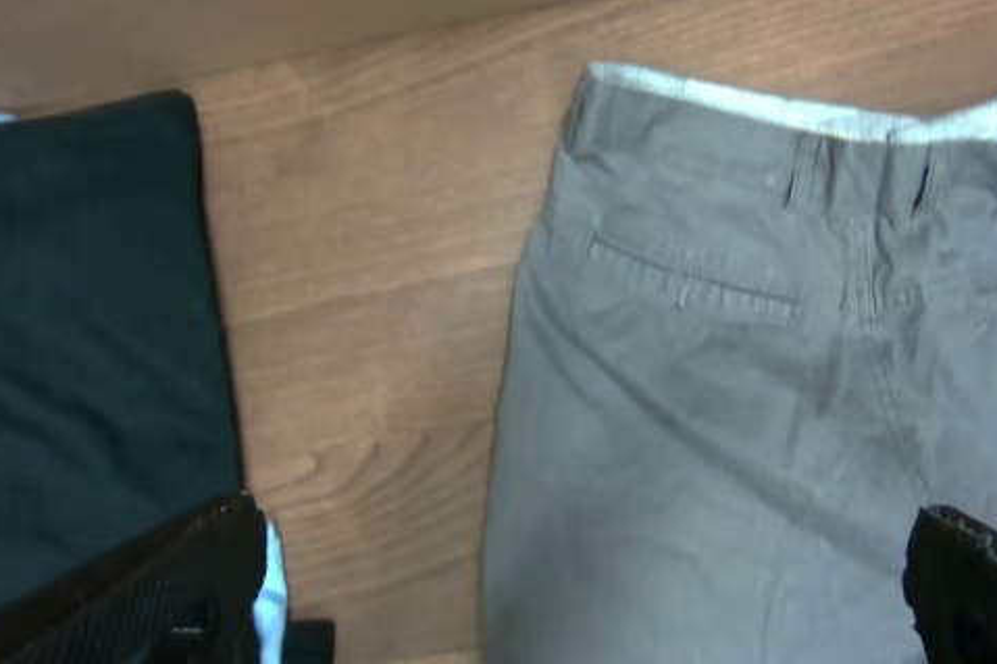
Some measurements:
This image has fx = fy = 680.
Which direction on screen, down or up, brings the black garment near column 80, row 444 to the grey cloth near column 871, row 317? up
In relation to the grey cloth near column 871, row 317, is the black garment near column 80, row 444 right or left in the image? left
